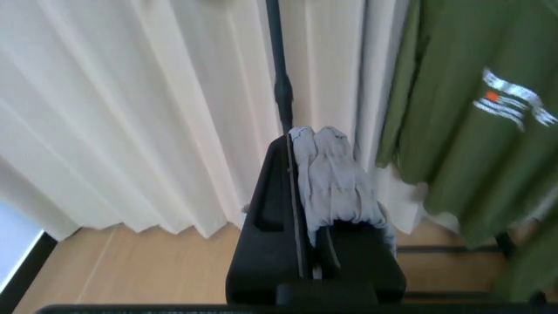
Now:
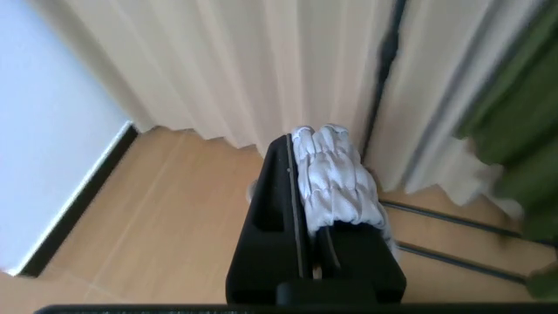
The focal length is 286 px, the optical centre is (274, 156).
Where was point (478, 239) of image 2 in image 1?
[436, 262]
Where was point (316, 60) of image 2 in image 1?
[229, 123]
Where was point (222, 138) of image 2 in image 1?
[157, 226]
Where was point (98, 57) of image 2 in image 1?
out of view
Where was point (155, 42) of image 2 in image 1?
[58, 137]
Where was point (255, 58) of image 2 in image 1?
[170, 132]
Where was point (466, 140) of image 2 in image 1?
[389, 168]
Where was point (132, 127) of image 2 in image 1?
[48, 236]
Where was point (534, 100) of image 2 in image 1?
[426, 117]
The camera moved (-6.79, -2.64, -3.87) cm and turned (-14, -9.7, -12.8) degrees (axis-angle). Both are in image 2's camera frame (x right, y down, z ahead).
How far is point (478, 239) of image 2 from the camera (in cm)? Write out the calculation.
In image 1: (436, 262)
Lens distortion: small
With the camera's turn undone = (436, 262) rotated by (14, 9.7, 12.8) degrees = (469, 234)
Parallax in x = 469 - 478 = -9 px, too small to triangulate
Depth: about 106.4 cm
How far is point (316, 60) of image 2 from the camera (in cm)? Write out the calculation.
In image 1: (229, 123)
Lens distortion: small
With the camera's turn undone = (229, 123) rotated by (14, 9.7, 12.8) degrees = (293, 45)
Parallax in x = 293 - 316 = -23 px
Pixels from centre = 293 - 274 = 19 px
Depth = (focal length * move right - pixels from centre * move ahead) / parallax = (286 * (-6.79) - 19 * (-3.87)) / (-23) = (-1941.94 - (-73.53)) / (-23) = -1868.41 / (-23) = 81.2 cm
